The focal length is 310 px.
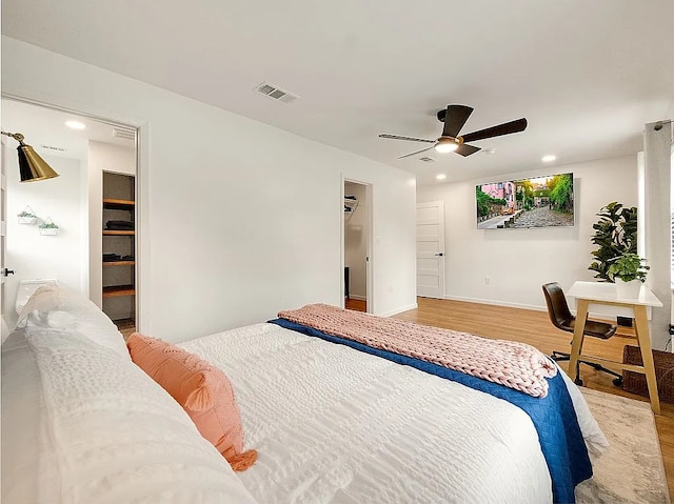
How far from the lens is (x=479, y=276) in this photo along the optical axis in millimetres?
6098

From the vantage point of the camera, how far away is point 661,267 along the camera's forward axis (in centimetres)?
294

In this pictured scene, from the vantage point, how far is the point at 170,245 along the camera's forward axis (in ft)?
8.81

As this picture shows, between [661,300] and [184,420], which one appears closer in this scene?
[184,420]

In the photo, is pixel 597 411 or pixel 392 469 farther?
pixel 597 411

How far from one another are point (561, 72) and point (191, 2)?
8.72 feet

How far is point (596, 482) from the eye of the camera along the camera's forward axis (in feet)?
5.10

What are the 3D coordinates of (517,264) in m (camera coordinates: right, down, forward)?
(3.32, 0.23, 5.62)

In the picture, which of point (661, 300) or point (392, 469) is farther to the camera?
point (661, 300)

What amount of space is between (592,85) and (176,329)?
13.6ft

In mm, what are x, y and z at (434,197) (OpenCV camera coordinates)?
(2154, -1211, 6758)

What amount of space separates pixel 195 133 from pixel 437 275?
17.7 feet

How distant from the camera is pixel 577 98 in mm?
2785

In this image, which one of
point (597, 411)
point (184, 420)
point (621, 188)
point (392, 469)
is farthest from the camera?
point (621, 188)

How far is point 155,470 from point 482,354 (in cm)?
149

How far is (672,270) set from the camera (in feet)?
11.1

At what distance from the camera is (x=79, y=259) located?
3.86m

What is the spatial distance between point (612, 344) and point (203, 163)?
16.4ft

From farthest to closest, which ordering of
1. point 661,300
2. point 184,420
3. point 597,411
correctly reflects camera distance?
point 661,300
point 597,411
point 184,420

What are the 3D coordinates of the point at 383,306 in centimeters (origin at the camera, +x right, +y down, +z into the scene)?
(77, 89, 499)

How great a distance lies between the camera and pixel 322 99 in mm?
2820

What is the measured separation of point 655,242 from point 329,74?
3.48 metres

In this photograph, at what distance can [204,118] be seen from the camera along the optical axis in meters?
2.91
